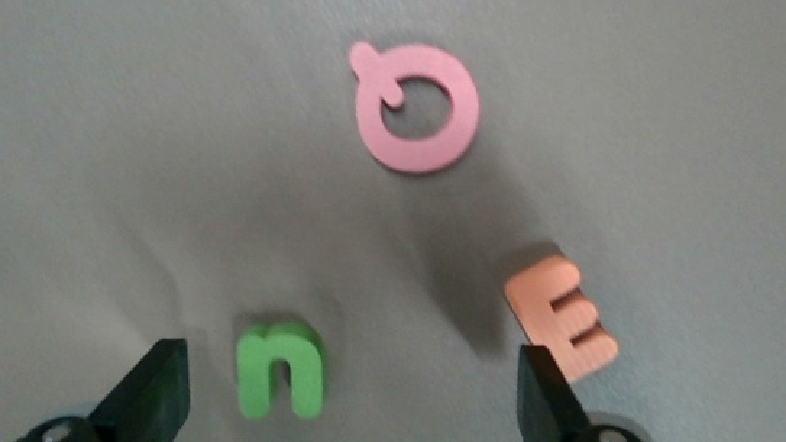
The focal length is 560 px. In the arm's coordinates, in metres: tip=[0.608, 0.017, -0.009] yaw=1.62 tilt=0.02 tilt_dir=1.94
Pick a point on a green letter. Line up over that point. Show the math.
Green letter: pixel (293, 344)
Where the gripper would land: (354, 370)
Offset right in the image ≈ -0.015 m
Offset up in the image ≈ 0.013 m
Image right, in the arm's axes = (cos(yaw), sin(yaw)) = (cos(1.62), sin(1.62)) = (-0.049, 0.999)
Image up, in the arm's axes = (-sin(yaw), cos(yaw)) = (-0.999, -0.049)
Move = offset right × image right + offset up × image up = -0.015 × (-0.049, 0.999) + 0.013 × (-0.999, -0.049) = (-0.012, -0.016) m
Target = tip + move = (0.608, 0.017) + (-0.012, -0.016) = (0.596, 0.001) m
Length of the move = √((-0.012)² + (-0.016)²) = 0.02000 m
Lined up already (within 0.02 m)? 0.02000 ≥ 0.02, so no
